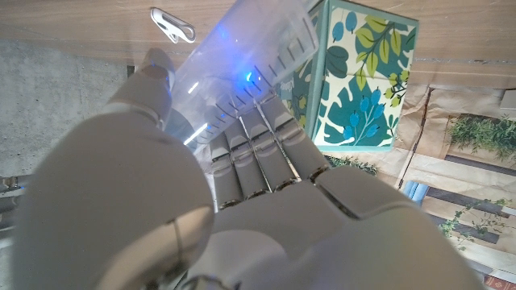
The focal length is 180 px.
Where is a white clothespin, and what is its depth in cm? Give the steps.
Pixel: (172, 23)
Edge pixels: (167, 35), (176, 18)
Apparent size = √((176 - 167)² + (35 - 18)²) = 19 px
Physical size ≈ 2.5 cm
Distance from the camera = focal length × physical size / apparent size = 180 × 2.5 / 19 = 23.7 cm
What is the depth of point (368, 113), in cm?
18.8
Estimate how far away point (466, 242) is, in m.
0.544
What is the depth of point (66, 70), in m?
0.629
